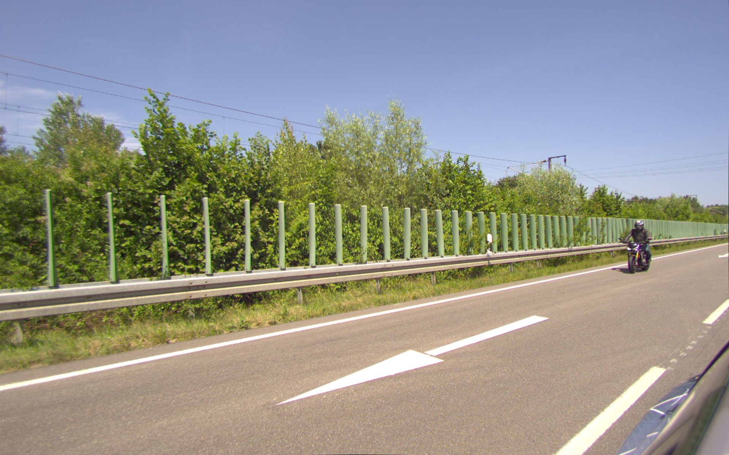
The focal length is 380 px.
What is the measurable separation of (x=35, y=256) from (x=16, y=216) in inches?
29.3

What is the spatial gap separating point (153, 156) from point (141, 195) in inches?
34.6

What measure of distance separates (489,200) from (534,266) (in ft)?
9.50

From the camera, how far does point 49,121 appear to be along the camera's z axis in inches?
1437

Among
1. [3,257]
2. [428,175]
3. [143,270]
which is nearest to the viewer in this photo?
[3,257]

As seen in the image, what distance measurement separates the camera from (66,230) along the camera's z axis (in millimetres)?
6658

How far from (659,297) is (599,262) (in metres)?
7.50

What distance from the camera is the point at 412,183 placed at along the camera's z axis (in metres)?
13.1

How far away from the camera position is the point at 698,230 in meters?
32.2

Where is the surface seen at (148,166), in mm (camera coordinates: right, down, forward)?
(-4374, -1126, 7812)

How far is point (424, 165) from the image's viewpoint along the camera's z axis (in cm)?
1307

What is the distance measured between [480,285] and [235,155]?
6.98 m

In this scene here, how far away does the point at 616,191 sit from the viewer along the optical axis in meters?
26.3

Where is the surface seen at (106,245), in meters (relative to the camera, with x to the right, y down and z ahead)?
(-4.75, 0.40, 7.06)

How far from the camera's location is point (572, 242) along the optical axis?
14.5 meters

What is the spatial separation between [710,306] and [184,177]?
35.0 ft

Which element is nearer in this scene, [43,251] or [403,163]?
[43,251]

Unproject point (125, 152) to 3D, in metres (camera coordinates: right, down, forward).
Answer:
(-4.78, -1.40, 7.71)

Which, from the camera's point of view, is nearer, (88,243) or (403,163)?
(88,243)

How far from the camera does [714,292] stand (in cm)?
868

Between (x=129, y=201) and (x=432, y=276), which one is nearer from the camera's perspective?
(x=129, y=201)

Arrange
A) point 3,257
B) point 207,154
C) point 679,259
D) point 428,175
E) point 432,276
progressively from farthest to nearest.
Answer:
point 679,259 > point 428,175 > point 432,276 > point 207,154 > point 3,257

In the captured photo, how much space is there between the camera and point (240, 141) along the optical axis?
9.55 m
